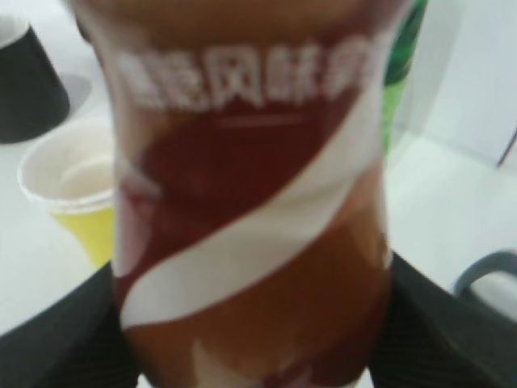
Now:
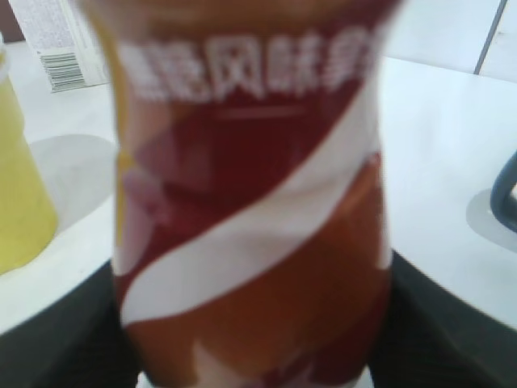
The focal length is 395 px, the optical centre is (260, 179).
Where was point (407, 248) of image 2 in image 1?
hidden
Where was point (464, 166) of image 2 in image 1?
hidden
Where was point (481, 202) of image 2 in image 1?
hidden
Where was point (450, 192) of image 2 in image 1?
hidden
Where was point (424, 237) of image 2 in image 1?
hidden
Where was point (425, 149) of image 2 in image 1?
hidden
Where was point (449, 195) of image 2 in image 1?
hidden
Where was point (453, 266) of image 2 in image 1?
hidden
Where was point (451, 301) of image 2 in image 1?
on the gripper
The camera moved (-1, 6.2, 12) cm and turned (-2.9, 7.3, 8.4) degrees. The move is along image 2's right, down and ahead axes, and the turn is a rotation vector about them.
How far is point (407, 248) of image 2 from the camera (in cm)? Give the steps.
Match in image 1: hidden, so can't triangulate
Estimated depth ≈ 14.7 cm
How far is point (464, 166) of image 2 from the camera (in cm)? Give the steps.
Match in image 1: hidden, so can't triangulate
Estimated depth ≈ 17.9 cm
